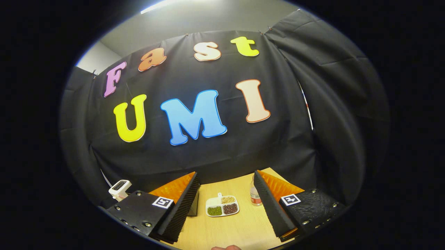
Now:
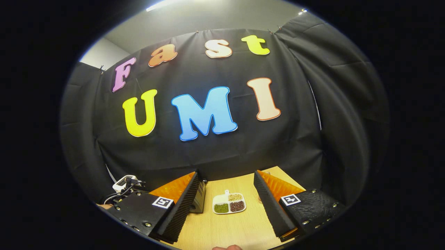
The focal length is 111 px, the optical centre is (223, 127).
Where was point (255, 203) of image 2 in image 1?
[248, 206]
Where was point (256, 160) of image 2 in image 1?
[247, 162]
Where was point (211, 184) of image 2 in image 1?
[204, 187]
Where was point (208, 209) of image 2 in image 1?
[202, 212]
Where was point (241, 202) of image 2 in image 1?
[234, 205]
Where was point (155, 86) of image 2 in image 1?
[144, 91]
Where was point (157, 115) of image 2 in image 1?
[147, 120]
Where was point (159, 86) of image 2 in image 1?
[149, 91]
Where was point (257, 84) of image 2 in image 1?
[246, 86]
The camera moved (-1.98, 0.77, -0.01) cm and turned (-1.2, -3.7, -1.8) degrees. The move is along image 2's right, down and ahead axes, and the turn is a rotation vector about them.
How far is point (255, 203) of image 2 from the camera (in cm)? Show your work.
In image 1: (248, 206)
Lens distortion: too large to triangulate
Estimated depth ≈ 38.7 cm
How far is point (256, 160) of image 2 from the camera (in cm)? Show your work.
In image 1: (247, 162)
Lens distortion: too large to triangulate
Estimated depth ≈ 67.4 cm
